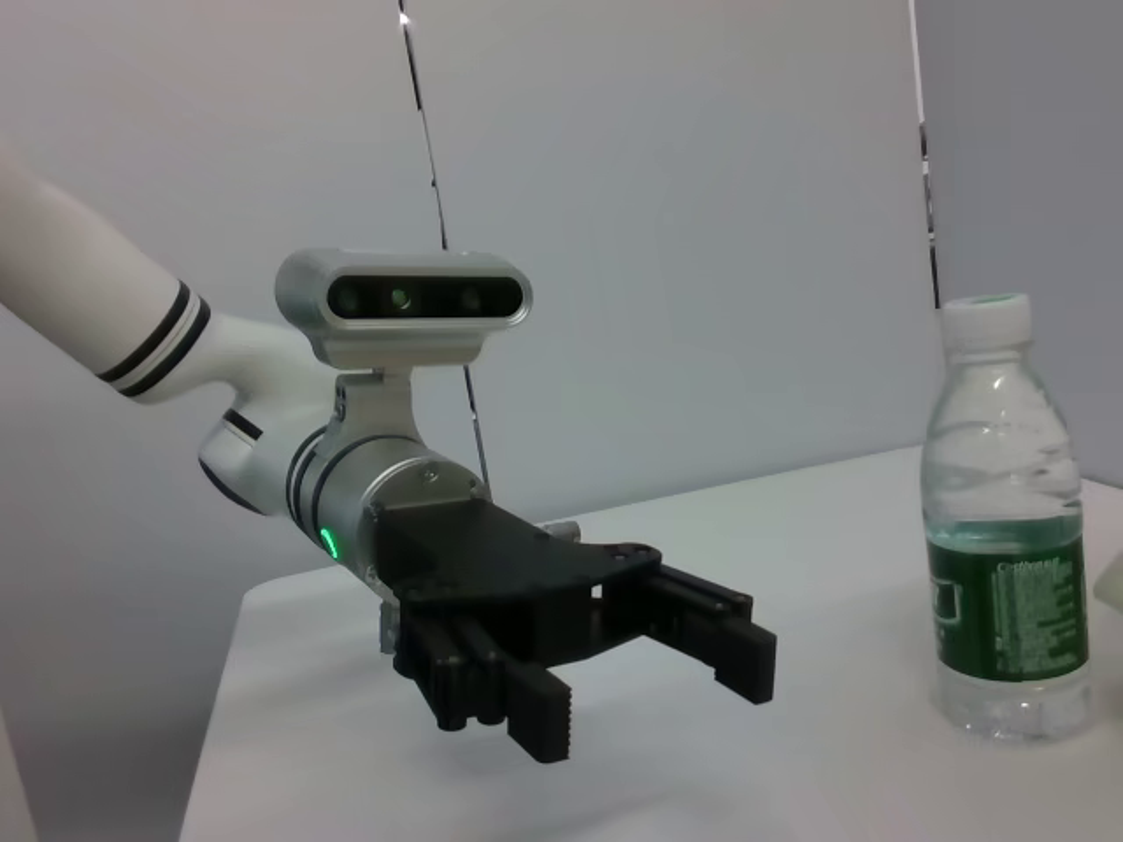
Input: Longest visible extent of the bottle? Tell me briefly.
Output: It's 17.5 cm long.
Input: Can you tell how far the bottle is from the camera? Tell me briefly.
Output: Around 41.1 cm.
